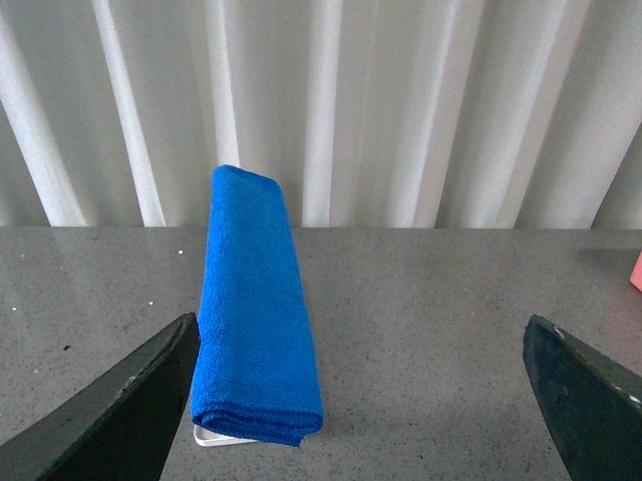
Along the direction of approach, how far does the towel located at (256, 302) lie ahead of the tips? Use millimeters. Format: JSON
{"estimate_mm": 193}

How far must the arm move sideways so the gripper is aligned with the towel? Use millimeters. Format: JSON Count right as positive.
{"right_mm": -63}

